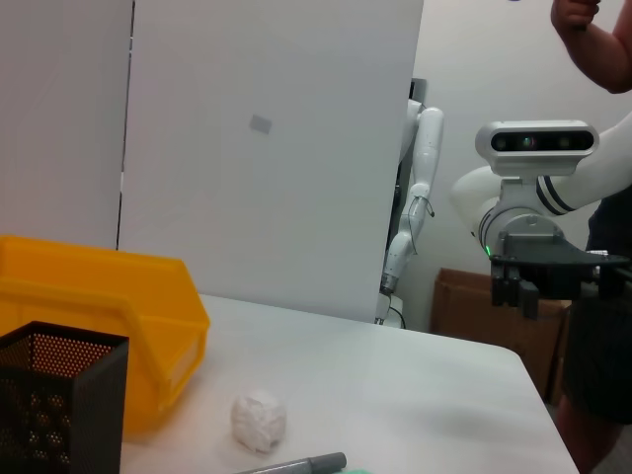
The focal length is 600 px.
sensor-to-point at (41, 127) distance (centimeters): 69
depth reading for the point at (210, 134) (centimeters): 86
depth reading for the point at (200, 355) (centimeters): 58
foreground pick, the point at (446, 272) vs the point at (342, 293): point at (342, 293)
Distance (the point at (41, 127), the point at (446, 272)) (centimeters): 225
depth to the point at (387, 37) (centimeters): 81
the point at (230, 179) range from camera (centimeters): 87
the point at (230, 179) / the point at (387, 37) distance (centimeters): 29
